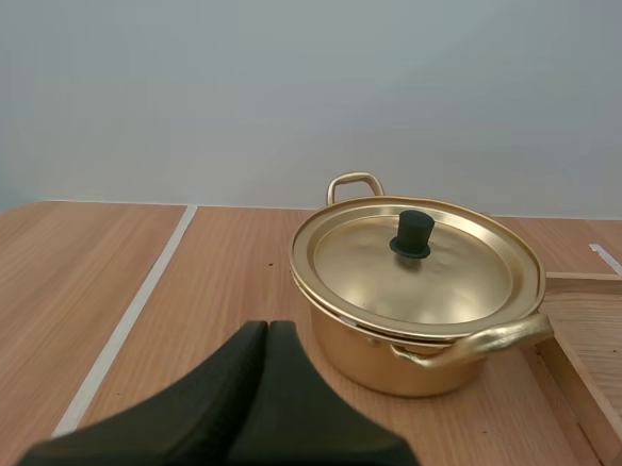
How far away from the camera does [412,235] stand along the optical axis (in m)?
0.27

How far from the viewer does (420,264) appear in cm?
27.0

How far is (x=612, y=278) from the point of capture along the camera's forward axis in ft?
1.15

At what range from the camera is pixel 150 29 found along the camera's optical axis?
39.9cm

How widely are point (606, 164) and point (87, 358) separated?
54.6 cm

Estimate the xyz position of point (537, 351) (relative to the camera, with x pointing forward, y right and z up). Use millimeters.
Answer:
(307, 170, -89)

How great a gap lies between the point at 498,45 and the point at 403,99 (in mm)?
102

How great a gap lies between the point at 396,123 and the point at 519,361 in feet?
0.86

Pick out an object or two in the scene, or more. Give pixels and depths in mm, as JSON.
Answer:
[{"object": "pot", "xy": [424, 337], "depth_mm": 215}]

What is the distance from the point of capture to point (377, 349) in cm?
24.0

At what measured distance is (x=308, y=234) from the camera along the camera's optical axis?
309mm

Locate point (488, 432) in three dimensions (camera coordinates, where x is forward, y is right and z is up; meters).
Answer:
(0.250, 0.109, -0.123)

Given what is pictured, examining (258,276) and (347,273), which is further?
(258,276)

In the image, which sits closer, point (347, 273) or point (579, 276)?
point (347, 273)

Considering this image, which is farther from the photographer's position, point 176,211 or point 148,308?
point 176,211

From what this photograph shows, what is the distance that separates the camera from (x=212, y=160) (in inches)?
18.59

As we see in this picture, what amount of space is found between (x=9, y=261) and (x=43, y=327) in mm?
120

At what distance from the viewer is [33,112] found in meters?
0.45
